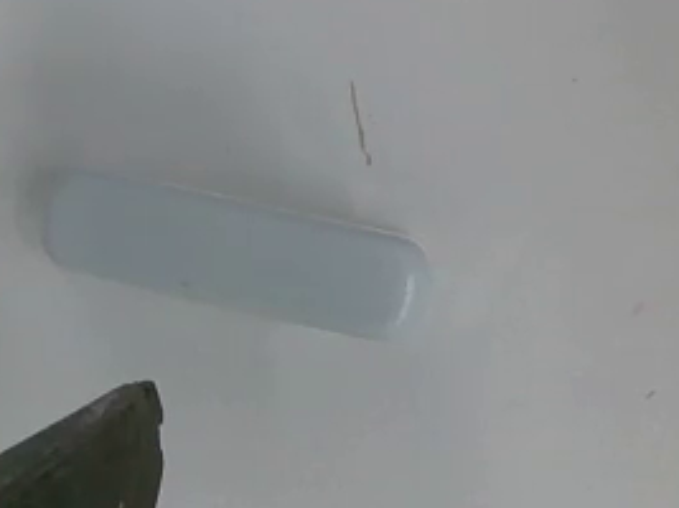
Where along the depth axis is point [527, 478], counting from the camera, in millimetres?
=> 294
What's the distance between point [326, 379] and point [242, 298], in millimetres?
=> 35
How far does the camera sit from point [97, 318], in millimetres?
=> 303
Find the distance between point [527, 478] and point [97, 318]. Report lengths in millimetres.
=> 138
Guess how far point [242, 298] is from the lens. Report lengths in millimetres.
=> 301
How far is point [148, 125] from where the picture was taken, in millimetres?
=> 304
